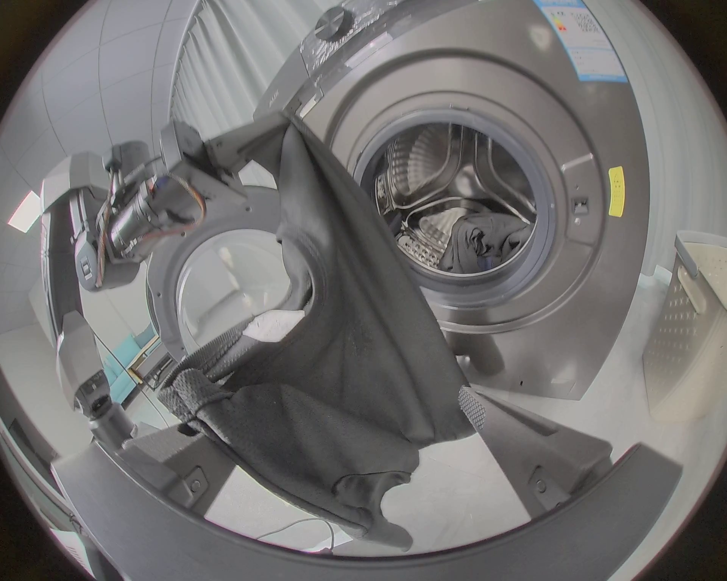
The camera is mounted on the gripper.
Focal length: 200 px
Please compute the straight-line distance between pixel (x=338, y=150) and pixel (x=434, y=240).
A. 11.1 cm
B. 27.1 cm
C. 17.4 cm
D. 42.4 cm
D. 42.4 cm
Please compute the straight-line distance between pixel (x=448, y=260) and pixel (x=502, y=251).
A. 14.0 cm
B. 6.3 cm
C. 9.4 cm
A. 14.0 cm
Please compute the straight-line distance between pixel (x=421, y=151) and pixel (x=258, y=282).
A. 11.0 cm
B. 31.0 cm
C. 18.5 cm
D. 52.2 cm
D. 52.2 cm
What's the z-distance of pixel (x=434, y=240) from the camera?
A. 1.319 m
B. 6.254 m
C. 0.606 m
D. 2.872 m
C. 0.606 m
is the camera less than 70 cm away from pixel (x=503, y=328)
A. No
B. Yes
B. Yes
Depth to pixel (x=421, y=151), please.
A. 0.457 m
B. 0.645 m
A. 0.457 m
